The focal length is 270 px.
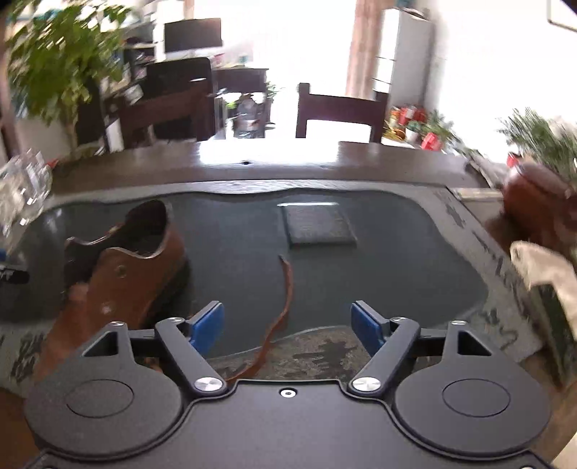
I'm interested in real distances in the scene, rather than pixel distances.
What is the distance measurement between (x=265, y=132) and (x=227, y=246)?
246.1 cm

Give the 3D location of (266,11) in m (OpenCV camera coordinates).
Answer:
(-0.244, -2.737, 2.363)

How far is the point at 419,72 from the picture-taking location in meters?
2.658

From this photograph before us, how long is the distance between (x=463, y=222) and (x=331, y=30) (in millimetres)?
3454

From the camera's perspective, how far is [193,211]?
1.273 feet

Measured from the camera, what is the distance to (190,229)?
1.170 feet

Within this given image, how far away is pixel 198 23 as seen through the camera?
1.825 meters

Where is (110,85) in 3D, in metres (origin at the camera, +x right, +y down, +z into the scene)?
(-1.213, -1.058, 1.326)

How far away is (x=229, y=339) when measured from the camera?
23.4 cm

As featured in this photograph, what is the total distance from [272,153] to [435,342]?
0.535m

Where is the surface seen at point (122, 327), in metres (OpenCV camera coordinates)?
(-0.058, 0.031, 0.078)

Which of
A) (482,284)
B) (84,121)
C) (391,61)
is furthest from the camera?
(391,61)

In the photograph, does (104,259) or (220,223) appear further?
(220,223)

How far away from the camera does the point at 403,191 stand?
18.74 inches

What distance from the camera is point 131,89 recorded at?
162.7cm

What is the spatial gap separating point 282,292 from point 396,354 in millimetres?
221

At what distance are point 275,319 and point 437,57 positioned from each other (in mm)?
3720

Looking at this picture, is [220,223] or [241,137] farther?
[241,137]

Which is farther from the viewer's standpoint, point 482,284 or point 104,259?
point 482,284

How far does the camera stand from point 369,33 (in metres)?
2.694

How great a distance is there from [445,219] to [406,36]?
3.343 m

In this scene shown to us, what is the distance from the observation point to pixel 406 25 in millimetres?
2250

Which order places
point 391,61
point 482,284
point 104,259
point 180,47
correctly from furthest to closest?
1. point 391,61
2. point 180,47
3. point 482,284
4. point 104,259
